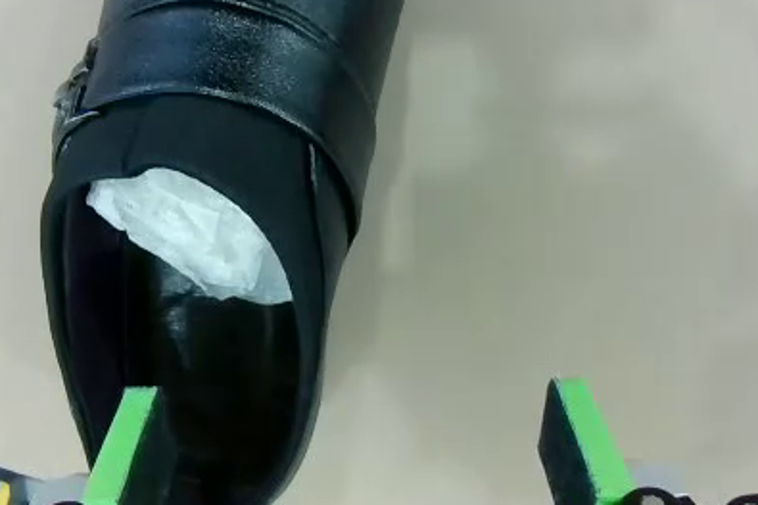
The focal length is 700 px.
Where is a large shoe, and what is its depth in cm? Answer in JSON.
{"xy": [229, 72], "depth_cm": 13.8}
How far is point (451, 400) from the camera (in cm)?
24.2
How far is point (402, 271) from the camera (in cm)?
23.2
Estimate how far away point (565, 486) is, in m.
0.111
